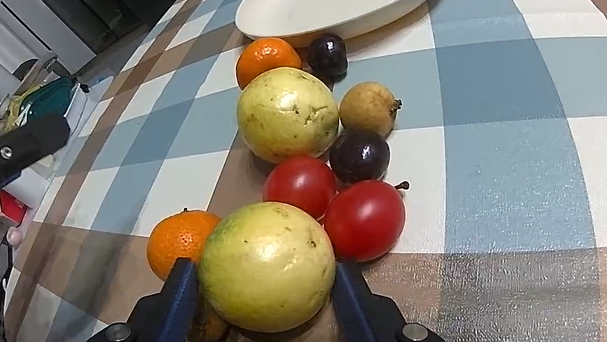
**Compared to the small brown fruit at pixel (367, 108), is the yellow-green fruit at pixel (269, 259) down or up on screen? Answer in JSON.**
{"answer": "down"}

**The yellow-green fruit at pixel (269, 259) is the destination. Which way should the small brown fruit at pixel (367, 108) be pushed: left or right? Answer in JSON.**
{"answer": "left"}

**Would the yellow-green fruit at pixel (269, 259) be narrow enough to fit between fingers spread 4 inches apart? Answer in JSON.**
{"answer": true}

